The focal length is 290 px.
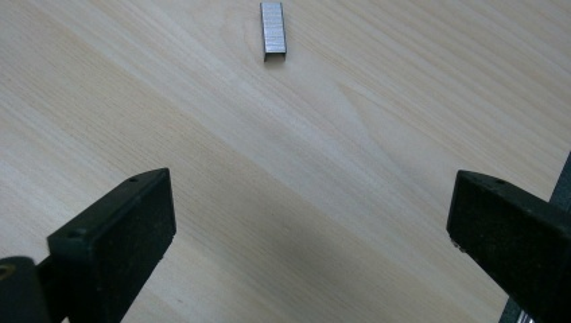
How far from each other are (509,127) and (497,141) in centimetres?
1.4

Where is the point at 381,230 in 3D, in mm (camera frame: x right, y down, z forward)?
(53, 38, 159)

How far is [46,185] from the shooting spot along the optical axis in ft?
0.476

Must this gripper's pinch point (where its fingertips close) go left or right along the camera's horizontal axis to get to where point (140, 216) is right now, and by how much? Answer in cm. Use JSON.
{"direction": "left", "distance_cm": 4.5}

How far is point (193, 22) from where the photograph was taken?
6.86 inches

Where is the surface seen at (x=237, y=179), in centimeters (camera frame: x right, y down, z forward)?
(-2.5, 1.0, 15.6)

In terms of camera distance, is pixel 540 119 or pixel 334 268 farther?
pixel 540 119

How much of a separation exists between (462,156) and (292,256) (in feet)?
0.383

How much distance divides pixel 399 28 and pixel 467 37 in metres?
0.048

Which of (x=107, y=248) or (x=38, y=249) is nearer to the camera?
(x=107, y=248)

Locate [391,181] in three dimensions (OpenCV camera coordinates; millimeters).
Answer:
(60, 11, 166)

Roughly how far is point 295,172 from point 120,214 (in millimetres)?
105

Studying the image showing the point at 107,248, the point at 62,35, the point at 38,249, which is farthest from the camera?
the point at 62,35

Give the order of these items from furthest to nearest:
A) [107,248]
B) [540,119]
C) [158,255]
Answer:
[540,119] → [158,255] → [107,248]

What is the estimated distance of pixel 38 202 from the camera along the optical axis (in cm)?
14.3

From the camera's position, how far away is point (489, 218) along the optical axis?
7.7cm

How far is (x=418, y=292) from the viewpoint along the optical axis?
15.4 cm

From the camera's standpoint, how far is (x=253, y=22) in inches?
7.05

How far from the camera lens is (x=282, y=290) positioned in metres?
0.147

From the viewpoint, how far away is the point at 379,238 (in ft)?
0.517

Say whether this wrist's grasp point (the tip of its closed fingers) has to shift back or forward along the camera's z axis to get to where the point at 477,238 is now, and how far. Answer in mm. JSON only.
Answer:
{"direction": "back", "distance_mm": 30}

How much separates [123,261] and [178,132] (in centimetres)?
10.2

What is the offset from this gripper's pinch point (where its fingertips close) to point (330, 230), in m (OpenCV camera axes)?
(0.015, 0.031, 0.044)

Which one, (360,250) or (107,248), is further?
(360,250)

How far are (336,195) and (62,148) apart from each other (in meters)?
0.145

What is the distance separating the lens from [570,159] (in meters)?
0.184

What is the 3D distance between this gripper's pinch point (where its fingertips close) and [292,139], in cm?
5.6
